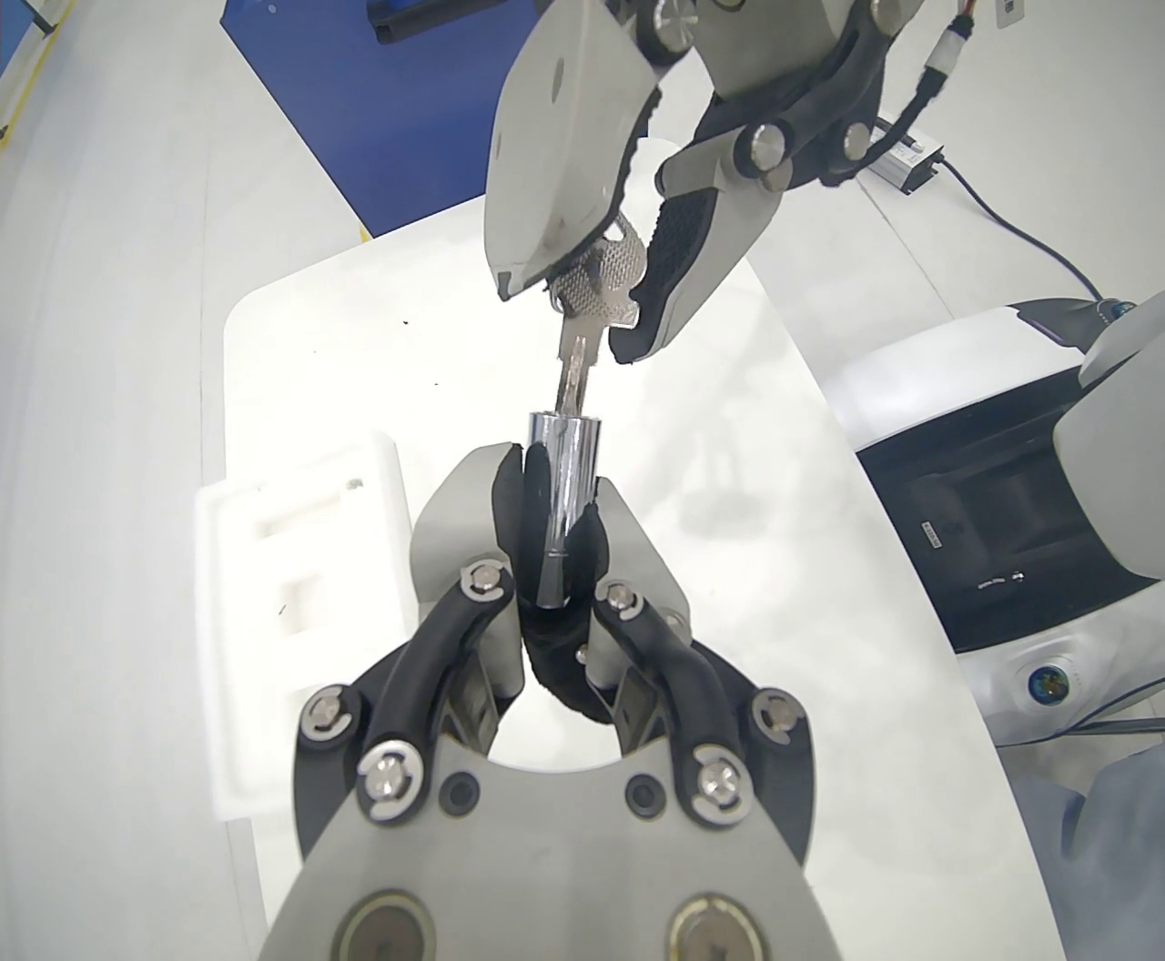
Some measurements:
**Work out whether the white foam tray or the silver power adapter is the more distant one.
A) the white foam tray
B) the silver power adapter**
B)

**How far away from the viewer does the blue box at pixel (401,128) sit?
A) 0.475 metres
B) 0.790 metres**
A)

